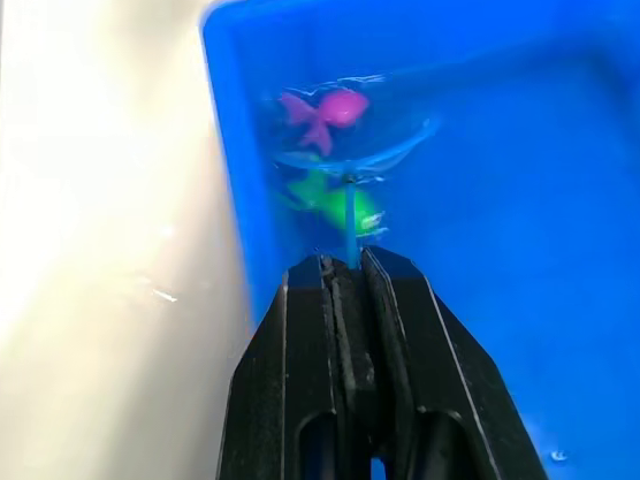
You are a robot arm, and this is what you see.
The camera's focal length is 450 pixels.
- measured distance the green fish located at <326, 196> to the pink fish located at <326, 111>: 38 mm.
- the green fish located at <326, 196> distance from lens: 179 mm.
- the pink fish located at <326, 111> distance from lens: 189 mm.
